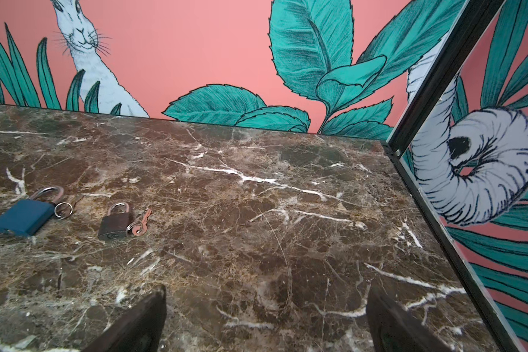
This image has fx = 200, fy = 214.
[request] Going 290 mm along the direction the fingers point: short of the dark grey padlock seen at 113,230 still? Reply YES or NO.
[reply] NO
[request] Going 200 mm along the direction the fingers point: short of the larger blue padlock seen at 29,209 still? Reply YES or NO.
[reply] NO
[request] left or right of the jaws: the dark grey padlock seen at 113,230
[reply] Left!
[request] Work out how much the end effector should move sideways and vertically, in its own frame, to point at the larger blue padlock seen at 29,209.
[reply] 292 mm to the left, then 48 mm down.
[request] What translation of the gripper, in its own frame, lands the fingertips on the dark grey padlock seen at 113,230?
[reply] 180 mm to the left, then 65 mm down, then 137 mm forward.
